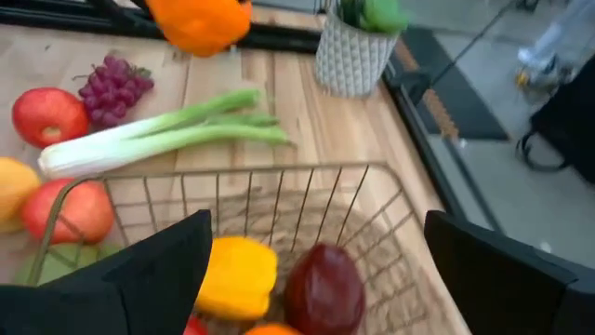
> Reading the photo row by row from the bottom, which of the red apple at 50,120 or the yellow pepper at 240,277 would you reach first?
the yellow pepper
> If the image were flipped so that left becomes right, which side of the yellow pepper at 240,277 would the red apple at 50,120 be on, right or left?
right
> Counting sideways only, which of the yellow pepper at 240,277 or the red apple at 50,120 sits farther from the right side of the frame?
the red apple
